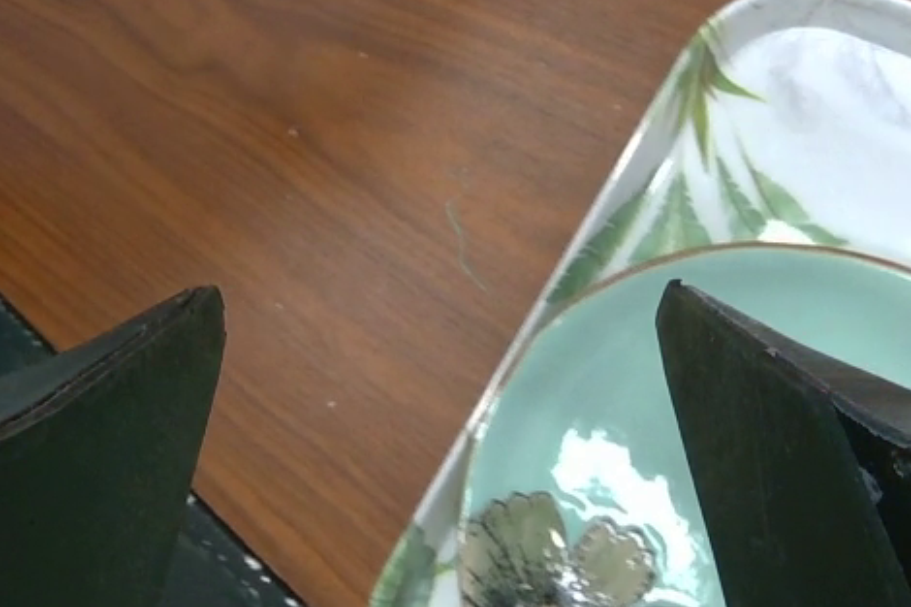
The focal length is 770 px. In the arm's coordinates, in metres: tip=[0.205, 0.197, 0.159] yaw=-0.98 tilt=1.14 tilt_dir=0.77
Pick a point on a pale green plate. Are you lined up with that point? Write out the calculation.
Pale green plate: pixel (578, 433)
Spot straight below the gripper: (569, 336)
Error right in the picture ≈ -0.001 m
Error up in the picture ≈ -0.032 m
Picture right, in the arm's axes = (cos(yaw), sin(yaw)) = (cos(-0.98), sin(-0.98)) = (0.557, -0.830)
Picture up, in the arm's axes = (-sin(yaw), cos(yaw)) = (0.830, 0.557)
Move = error right × picture right + error up × picture up = -0.001 × (0.557, -0.830) + (-0.032) × (0.830, 0.557) = (-0.027, -0.017) m
Target = tip + move = (0.205, 0.197) + (-0.027, -0.017) = (0.178, 0.180) m
Distance to move = √((-0.027)² + (-0.017)²) = 0.032 m
Lined up (within 0.02 m)? 0.032 ≥ 0.02, so no
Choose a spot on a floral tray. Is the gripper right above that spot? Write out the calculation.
Floral tray: pixel (828, 113)
Spot straight below the gripper: (569, 336)
Error right in the picture ≈ 0.090 m
Error up in the picture ≈ 0.076 m
Picture right, in the arm's axes = (cos(yaw), sin(yaw)) = (cos(-0.98), sin(-0.98)) = (0.557, -0.830)
Picture up, in the arm's axes = (-sin(yaw), cos(yaw)) = (0.830, 0.557)
Move = error right × picture right + error up × picture up = 0.090 × (0.557, -0.830) + 0.076 × (0.830, 0.557) = (0.113, -0.032) m
Target = tip + move = (0.205, 0.197) + (0.113, -0.032) = (0.318, 0.165) m
Distance to move = √(0.113² + (-0.032)²) = 0.117 m
Lined up (within 0.02 m)? 0.117 ≥ 0.02, so no
